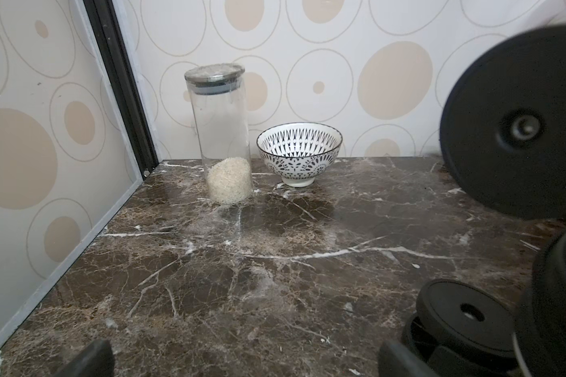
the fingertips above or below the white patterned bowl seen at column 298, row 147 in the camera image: below
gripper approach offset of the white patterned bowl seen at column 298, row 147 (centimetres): 34.9
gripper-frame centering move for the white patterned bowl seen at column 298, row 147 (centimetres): right: 8.2, then down: 3.2
